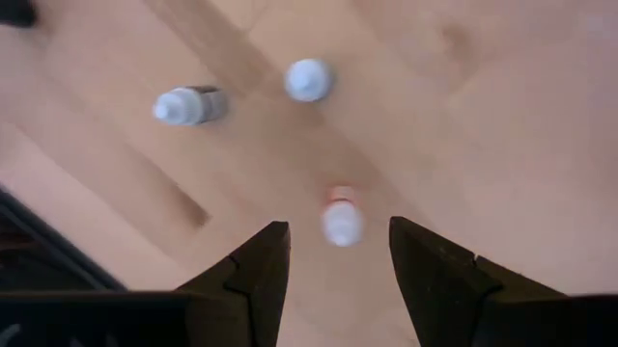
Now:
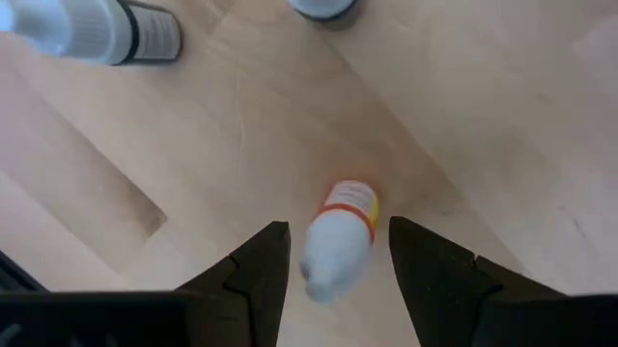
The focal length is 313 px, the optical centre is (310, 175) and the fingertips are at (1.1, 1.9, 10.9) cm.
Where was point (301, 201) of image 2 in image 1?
[302, 201]
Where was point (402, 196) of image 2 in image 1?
[368, 193]
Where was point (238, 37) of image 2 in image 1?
[259, 103]
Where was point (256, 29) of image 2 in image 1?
[268, 99]
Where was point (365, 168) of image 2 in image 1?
[341, 177]
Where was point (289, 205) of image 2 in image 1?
[294, 204]
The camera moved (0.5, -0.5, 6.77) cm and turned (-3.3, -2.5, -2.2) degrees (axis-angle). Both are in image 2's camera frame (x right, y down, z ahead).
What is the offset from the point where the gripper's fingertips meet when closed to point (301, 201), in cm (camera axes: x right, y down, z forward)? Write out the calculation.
Match in image 1: (302, 201)
Lens distortion: small
Corrected for the turn = (302, 201) rotated by (3.3, 2.5, 2.2) degrees = (315, 183)
Parallax in y = 183 - 201 = -18 px
Pixels from centre = 183 - 175 = 8 px
Depth = (focal length · move down - pixels from centre · move ahead) / parallax = (313 · (-0.5) - 8 · 6.77) / (-18) = (-156.5 - 54.16) / (-18) = -210.66 / (-18) = 11.7 cm
Right of the camera = (x - centre x) · depth / focal length = (301 - 310) · 11.7 / 313 = -0.3 cm
Down from the camera = (y - centre y) · depth / focal length = (201 - 175) · 11.7 / 313 = 1.0 cm
Offset = (right, down, depth) - fingertips = (-0.3, 1.0, 11.7) - (1.1, 1.9, 10.9) = (-1.4, -0.9, 0.8) cm
Between the fingers? maybe
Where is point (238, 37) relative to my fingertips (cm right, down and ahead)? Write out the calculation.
Match in image 1: (259, 103)
Lens distortion: small
Corrected for the turn = (259, 103) rotated by (3.3, 2.5, 2.2) degrees = (275, 83)
Parallax in y = 83 - 37 = 46 px
Pixels from centre = 83 - 175 = -92 px
Depth = (focal length · move down - pixels from centre · move ahead) / parallax = (313 · (-0.5) - (-92) · 6.77) / 46 = (-156.5 - (-622.84)) / 46 = 466.34 / 46 = 10.1 cm
Right of the camera = (x - centre x) · depth / focal length = (238 - 310) · 10.1 / 313 = -2.3 cm
Down from the camera = (y - centre y) · depth / focal length = (37 - 175) · 10.1 / 313 = -4.5 cm
Offset = (right, down, depth) - fingertips = (-2.3, -4.5, 10.1) - (1.1, 1.9, 10.9) = (-3.4, -6.4, -0.8) cm
Between the fingers? no
